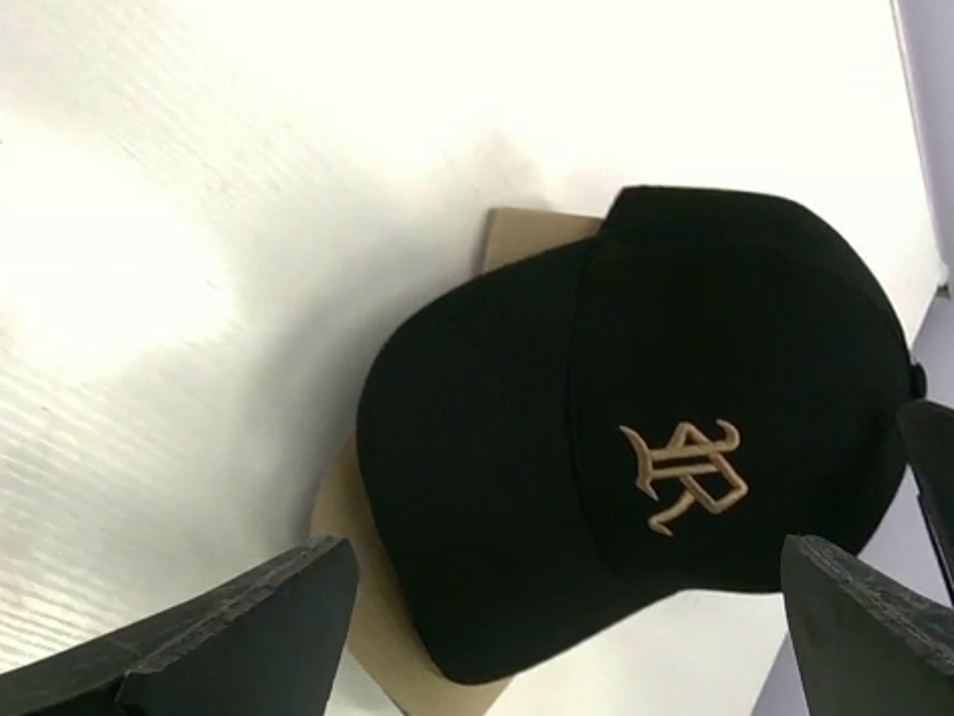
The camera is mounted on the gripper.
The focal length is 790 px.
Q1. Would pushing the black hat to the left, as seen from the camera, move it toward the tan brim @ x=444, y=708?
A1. yes

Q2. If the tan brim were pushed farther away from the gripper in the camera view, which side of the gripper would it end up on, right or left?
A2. left

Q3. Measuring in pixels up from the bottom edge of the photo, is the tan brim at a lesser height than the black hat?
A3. yes

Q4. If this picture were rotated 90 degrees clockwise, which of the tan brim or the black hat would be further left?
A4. the tan brim

